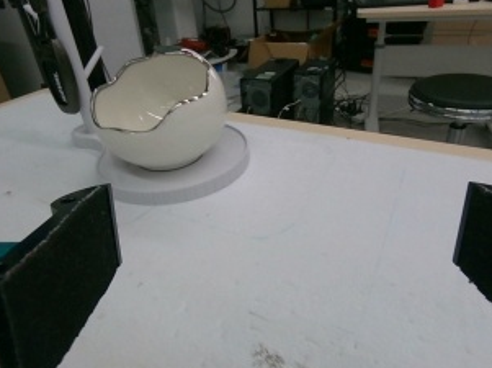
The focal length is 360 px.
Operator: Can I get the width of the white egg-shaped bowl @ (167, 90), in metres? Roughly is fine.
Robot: The white egg-shaped bowl @ (167, 90): about 0.12m.
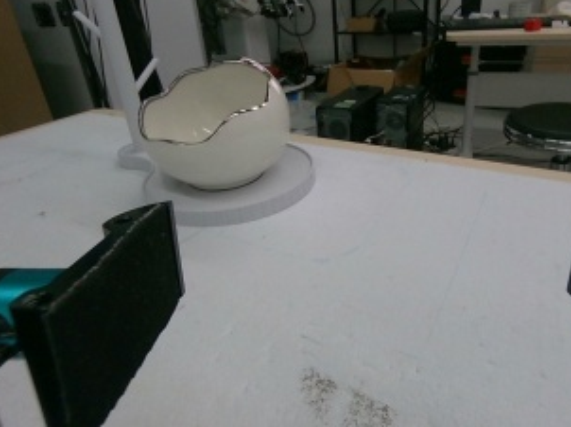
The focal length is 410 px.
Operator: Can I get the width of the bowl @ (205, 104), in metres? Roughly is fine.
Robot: The bowl @ (205, 104): about 0.13m.
